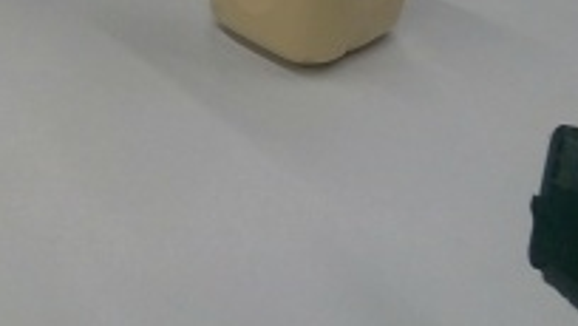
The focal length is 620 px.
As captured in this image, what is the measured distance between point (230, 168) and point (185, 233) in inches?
1.51

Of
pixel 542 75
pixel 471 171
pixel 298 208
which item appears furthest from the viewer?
pixel 542 75

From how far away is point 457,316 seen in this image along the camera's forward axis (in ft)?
0.666

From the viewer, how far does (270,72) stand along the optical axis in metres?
0.298

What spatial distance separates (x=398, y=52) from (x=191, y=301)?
0.186 m

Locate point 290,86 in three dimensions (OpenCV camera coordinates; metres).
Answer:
(0.000, -0.036, 0.291)

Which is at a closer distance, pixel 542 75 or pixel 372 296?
pixel 372 296

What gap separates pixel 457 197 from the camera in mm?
245

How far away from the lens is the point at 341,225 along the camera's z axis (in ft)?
0.745

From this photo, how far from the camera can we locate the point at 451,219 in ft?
0.771

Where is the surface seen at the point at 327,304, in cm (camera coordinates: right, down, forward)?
(1.1, 4.4, 20.0)

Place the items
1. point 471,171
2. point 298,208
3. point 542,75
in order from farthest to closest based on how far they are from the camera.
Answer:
point 542,75
point 471,171
point 298,208

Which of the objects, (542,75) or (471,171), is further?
(542,75)

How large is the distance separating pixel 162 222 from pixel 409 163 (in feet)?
0.333

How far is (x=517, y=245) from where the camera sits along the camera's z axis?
0.229 m

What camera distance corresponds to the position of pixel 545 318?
0.207 m

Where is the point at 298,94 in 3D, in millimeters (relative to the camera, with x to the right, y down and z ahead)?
(4, -31, 287)

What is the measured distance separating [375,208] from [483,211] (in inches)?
1.52

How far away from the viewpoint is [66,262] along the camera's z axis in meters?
0.200

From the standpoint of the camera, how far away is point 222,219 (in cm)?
22.2

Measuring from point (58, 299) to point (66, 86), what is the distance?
122mm

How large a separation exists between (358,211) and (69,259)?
0.341 ft

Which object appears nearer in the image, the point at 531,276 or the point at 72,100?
the point at 531,276
